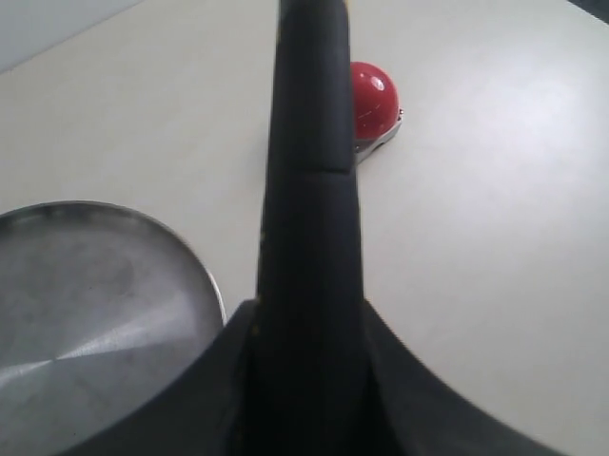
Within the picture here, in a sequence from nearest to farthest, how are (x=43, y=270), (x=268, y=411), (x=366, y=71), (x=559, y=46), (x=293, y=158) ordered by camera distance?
(x=268, y=411) → (x=293, y=158) → (x=43, y=270) → (x=366, y=71) → (x=559, y=46)

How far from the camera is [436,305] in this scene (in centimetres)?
42.7

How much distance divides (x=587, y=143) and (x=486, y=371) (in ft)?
1.033

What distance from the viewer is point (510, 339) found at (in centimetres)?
42.0

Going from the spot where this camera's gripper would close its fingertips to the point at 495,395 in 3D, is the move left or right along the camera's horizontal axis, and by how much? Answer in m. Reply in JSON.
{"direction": "right", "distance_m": 0.158}

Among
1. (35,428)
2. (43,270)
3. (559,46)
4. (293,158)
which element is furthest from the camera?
(559,46)

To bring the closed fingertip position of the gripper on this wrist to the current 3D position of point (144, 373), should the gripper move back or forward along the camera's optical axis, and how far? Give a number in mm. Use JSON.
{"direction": "forward", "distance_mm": 246}

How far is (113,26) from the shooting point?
551 millimetres

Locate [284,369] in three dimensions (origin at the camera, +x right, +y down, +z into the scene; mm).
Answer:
(-3, 28, 81)

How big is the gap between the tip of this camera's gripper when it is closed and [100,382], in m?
0.304

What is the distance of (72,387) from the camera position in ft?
1.170

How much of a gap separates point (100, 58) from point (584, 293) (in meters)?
0.557

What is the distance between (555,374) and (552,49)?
1.432 ft

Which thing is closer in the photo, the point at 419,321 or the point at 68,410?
the point at 68,410

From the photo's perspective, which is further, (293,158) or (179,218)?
(179,218)

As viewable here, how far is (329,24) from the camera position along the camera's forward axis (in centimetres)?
11.3

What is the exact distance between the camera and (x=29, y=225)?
16.19 inches

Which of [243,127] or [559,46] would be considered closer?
[243,127]

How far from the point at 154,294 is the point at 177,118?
196mm

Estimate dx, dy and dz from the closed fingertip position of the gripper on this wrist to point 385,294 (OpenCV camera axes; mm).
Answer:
(74, 48, 306)

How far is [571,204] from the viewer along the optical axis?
50.5 cm

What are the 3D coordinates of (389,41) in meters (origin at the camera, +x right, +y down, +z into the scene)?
(0.111, -0.212, 0.600)

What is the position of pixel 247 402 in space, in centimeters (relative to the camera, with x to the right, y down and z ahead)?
(-0.9, 3.1, 7.4)

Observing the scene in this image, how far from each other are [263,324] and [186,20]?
56.0 cm

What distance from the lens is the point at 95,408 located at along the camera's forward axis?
13.83 inches

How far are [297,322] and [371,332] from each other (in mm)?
18

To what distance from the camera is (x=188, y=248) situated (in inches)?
15.88
